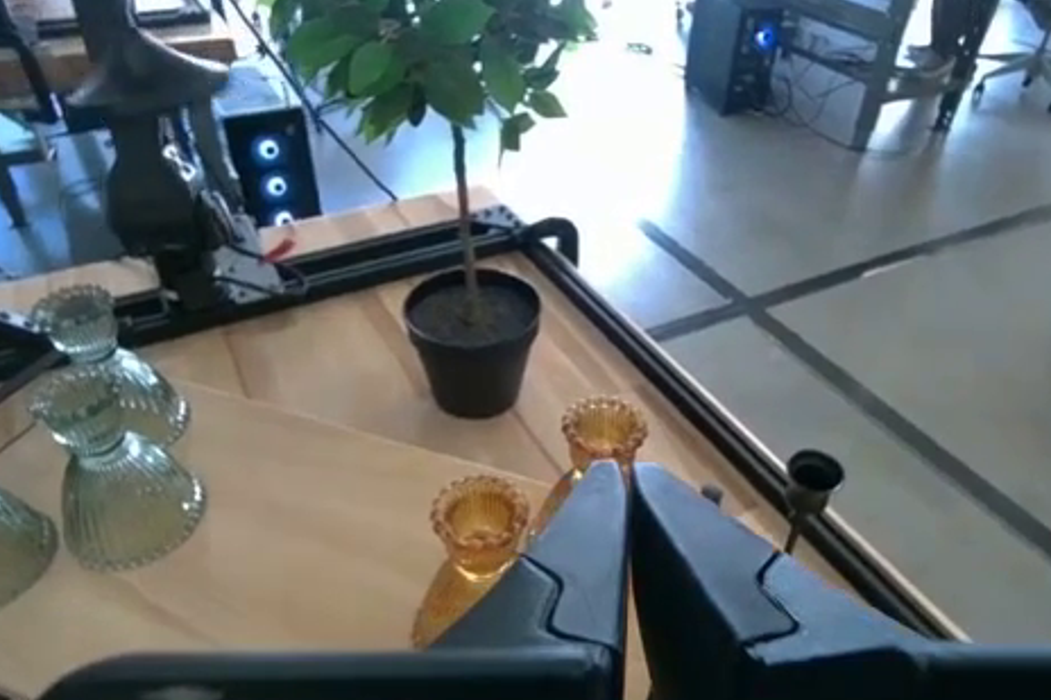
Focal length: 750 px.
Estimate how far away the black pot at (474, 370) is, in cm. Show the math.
Physical size ≈ 9.8 cm
Edges: (413, 344), (531, 344)
Size in pixels = 531 − 413 = 118 px
Distance from the camera = focal length × physical size ÷ size in pixels = 750 × 9.8 ÷ 118 = 62.3 cm
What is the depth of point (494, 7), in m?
0.45
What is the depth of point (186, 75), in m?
0.64
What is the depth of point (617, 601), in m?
0.07
